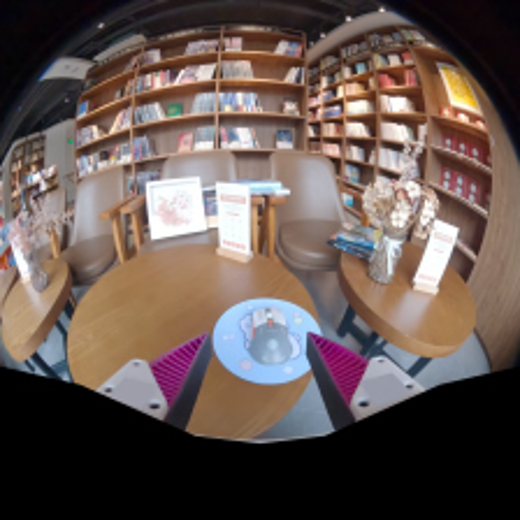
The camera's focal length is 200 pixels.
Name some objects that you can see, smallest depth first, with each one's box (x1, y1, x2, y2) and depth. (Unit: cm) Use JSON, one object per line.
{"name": "glass vase", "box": [367, 230, 406, 283], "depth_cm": 47.9}
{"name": "white sign stand", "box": [216, 183, 253, 262], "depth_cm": 51.1}
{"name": "blue book", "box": [327, 239, 371, 260], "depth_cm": 62.5}
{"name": "blue book", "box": [334, 225, 381, 248], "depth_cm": 65.4}
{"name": "blue book", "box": [237, 179, 283, 190], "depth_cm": 83.8}
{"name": "white framed picture", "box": [146, 176, 207, 239], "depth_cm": 91.1}
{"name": "brown leather chair", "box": [121, 149, 237, 253], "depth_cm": 103.8}
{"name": "brown leather chair", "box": [269, 151, 348, 269], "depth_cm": 118.2}
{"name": "blue book", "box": [225, 128, 241, 149], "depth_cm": 165.5}

